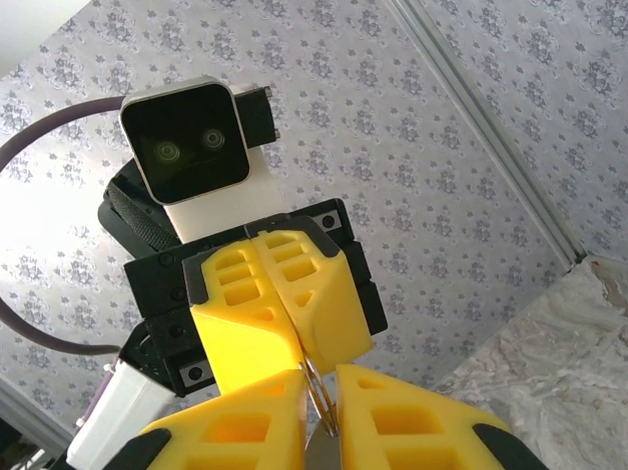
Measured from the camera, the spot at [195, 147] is 15.8 cm away.
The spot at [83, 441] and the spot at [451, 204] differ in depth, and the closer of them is the spot at [83, 441].
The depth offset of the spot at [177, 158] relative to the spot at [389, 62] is -56.3 cm.
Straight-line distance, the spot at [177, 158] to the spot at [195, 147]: 0.8 cm.
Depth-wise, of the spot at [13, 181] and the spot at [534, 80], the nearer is the spot at [534, 80].
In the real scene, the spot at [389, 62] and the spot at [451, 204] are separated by 29.8 cm, point to point.
